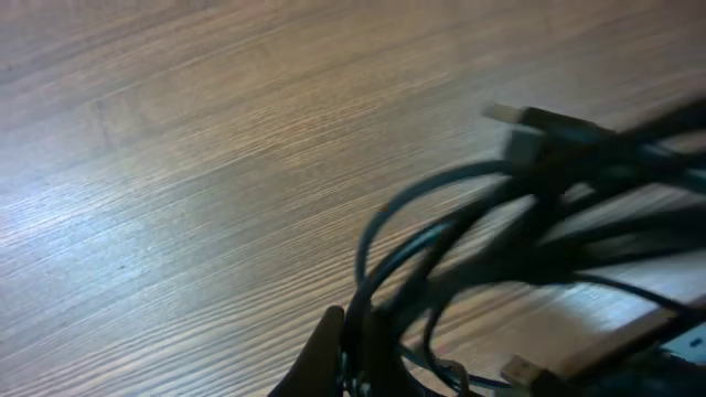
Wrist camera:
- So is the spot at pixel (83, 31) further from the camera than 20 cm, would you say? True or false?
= true
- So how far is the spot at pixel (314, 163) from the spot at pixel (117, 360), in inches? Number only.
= 10.4
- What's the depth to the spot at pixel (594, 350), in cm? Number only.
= 39.5
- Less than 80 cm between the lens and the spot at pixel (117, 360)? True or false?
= true
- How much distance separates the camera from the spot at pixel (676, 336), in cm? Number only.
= 38.2
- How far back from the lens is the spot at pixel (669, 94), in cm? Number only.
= 41.8
